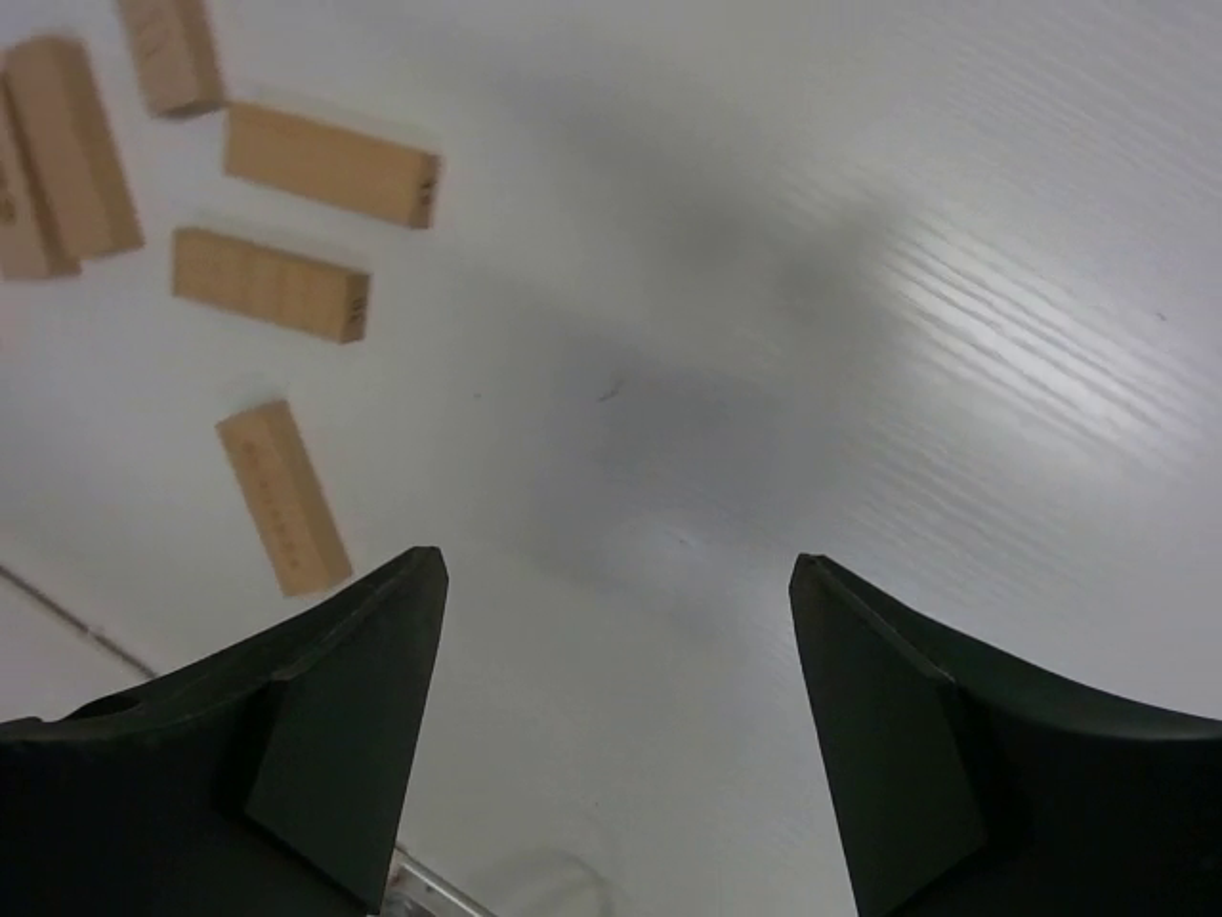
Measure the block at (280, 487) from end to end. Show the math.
Real size ≈ 7.3 cm
Edge pixels: (250, 411), (320, 588)
Size in the image = √((320 − 250)² + (588 − 411)²) = 190 px
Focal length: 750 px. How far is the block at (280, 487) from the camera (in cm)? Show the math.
Distance = focal length × real size ÷ size in the image = 750 × 7.3 ÷ 190 = 28.8 cm
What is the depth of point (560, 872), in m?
0.317
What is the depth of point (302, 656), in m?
0.092
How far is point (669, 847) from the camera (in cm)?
29.9
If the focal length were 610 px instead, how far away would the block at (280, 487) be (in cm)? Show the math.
Distance = focal length × real size ÷ size in the image = 610 × 7.3 ÷ 190 = 23.4 cm
